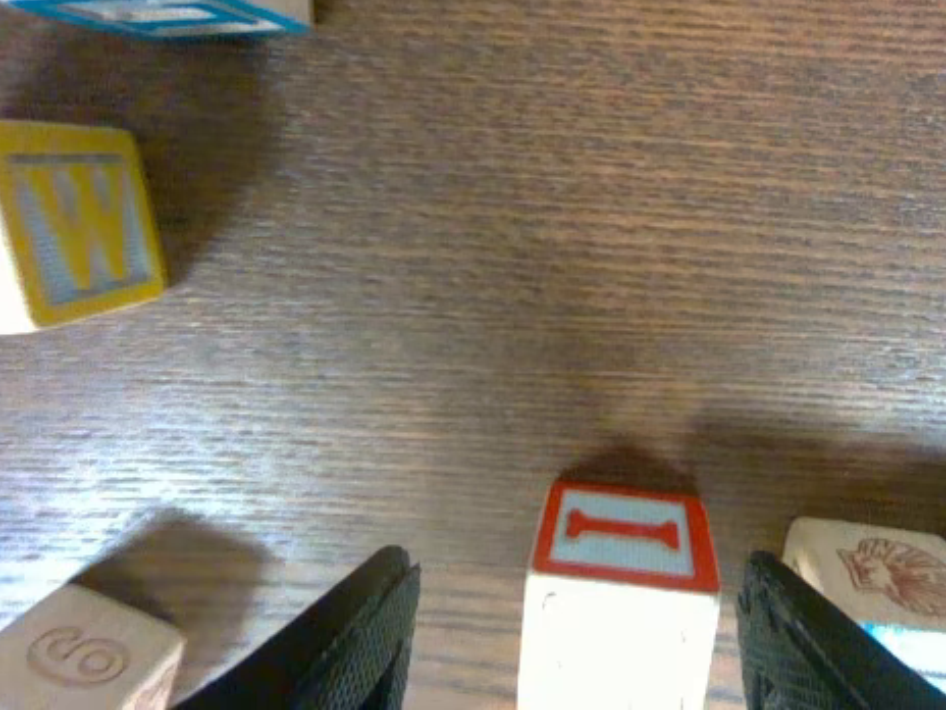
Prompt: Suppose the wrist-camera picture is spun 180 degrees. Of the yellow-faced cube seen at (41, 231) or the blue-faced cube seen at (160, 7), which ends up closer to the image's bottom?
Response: The blue-faced cube.

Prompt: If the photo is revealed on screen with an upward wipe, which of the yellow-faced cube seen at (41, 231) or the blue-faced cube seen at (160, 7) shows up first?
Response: The yellow-faced cube.

